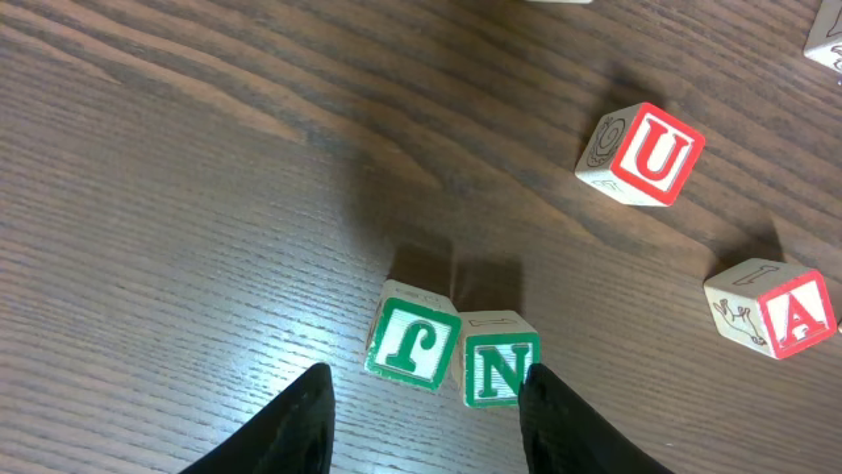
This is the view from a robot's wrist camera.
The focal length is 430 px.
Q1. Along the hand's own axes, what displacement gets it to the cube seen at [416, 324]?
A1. It's 0.2cm left, 2.5cm down and 5.6cm forward in the gripper's frame.

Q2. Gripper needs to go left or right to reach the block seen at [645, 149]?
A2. From what I can see, right.

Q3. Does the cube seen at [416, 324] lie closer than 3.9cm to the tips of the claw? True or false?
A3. false

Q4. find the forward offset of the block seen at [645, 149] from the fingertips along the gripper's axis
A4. About 8.8cm along the axis.

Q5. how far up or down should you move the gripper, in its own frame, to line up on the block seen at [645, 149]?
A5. Move 3.2cm up.

